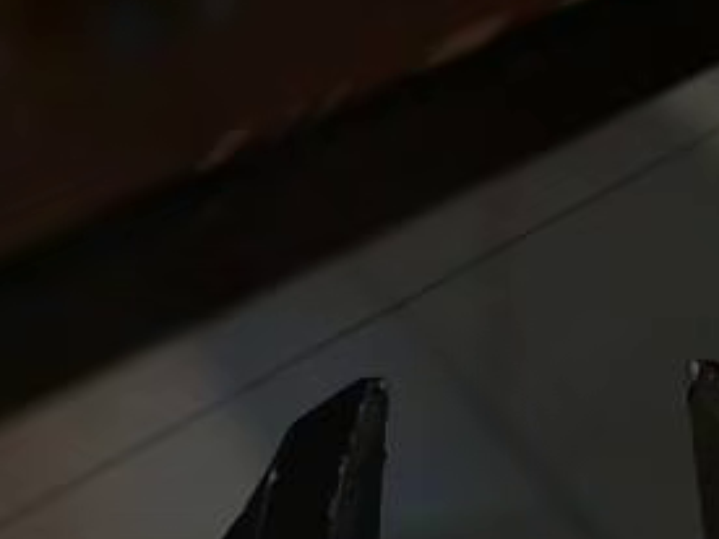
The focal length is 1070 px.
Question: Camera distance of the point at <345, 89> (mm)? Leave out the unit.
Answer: 296

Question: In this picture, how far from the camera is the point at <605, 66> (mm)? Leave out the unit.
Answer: 343

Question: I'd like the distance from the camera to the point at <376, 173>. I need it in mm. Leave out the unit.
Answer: 317

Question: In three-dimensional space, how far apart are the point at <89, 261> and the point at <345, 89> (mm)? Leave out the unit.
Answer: 82

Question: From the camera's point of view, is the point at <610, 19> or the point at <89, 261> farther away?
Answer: point at <610, 19>

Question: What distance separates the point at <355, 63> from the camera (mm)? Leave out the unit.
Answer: 303

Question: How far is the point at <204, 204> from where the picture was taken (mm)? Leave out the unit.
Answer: 291

